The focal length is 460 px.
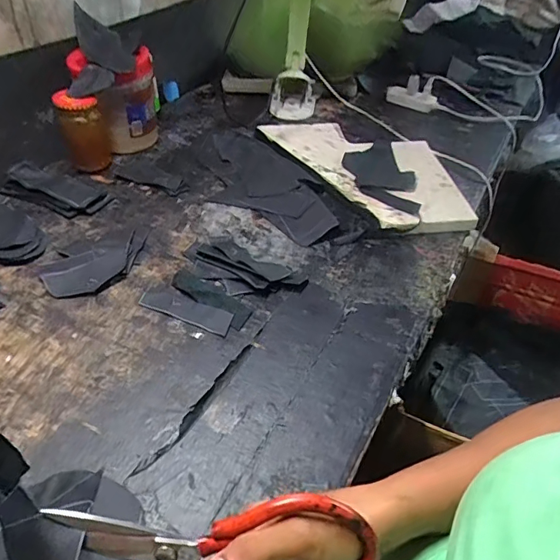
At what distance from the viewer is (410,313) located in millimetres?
524

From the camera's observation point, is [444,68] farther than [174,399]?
Yes

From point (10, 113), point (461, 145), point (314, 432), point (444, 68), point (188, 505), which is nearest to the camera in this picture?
point (188, 505)

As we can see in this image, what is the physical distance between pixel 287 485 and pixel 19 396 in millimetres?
263

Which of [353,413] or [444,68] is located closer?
[353,413]

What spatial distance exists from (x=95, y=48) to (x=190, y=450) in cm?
62.7

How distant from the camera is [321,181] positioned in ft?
2.261

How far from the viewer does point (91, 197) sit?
0.642m

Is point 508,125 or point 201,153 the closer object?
point 201,153

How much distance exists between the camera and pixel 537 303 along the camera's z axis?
752mm

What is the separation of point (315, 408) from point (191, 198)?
15.22 inches

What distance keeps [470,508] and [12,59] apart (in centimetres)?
77.4

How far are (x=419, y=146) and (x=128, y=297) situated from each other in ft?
1.722

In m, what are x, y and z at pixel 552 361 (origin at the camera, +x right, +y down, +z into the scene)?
(0.468, 0.141, 0.788)

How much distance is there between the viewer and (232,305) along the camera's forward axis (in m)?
0.517

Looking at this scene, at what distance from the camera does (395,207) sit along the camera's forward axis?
639 millimetres

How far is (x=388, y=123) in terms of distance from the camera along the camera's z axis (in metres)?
0.855

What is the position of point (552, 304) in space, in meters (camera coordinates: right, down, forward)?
(0.440, 0.039, 0.741)

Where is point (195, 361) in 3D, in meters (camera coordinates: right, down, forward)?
(-0.085, 0.083, 0.464)

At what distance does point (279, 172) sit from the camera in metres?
0.689

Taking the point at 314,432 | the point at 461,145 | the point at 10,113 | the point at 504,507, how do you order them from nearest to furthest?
1. the point at 504,507
2. the point at 314,432
3. the point at 10,113
4. the point at 461,145

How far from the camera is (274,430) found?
412 mm

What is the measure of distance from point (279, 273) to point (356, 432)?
0.675 ft
